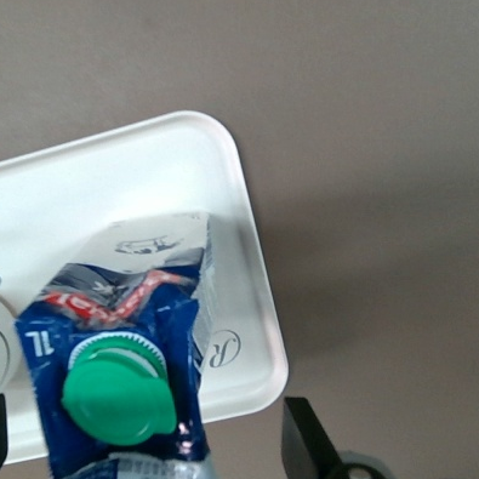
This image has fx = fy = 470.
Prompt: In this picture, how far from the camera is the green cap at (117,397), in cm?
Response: approx. 13.3 cm

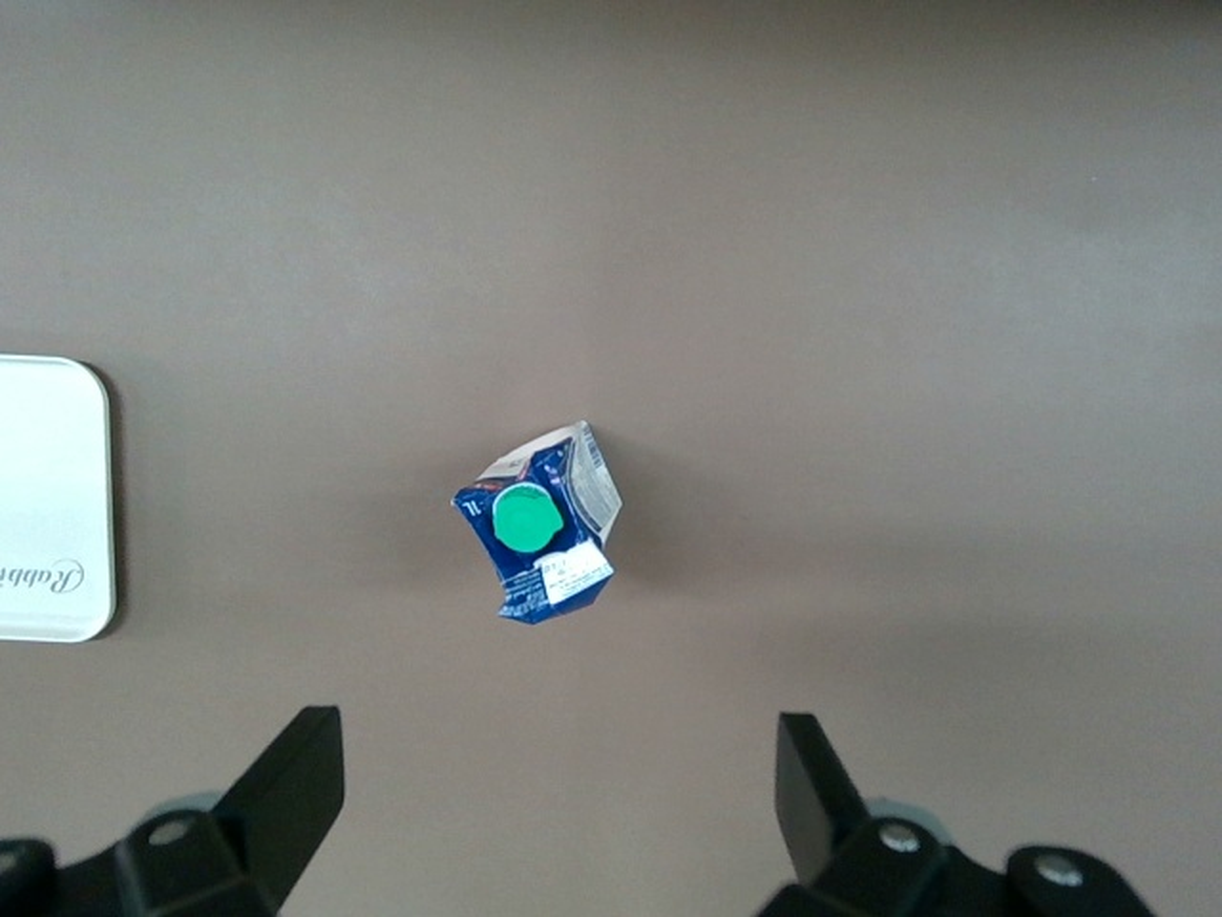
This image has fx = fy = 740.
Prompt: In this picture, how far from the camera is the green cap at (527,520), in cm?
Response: approx. 39.0 cm

